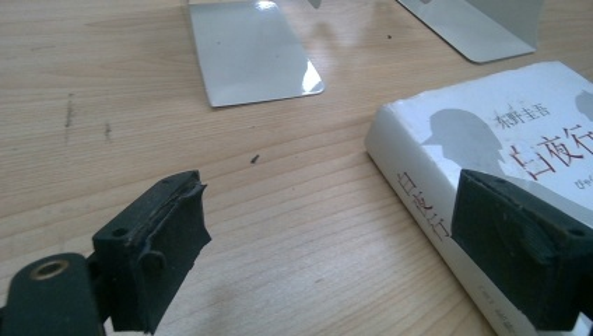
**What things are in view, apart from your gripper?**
A book, metal plates and a wooden table.

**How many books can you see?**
You can see one book.

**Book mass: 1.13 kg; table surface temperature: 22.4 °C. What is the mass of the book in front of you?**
The book's mass is 1.13 kg.

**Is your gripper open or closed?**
Your gripper is open.

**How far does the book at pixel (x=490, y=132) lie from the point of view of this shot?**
approx. 15.8 cm

